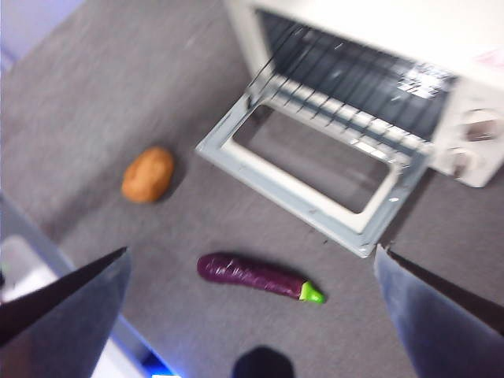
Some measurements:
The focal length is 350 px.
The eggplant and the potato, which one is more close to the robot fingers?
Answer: The eggplant
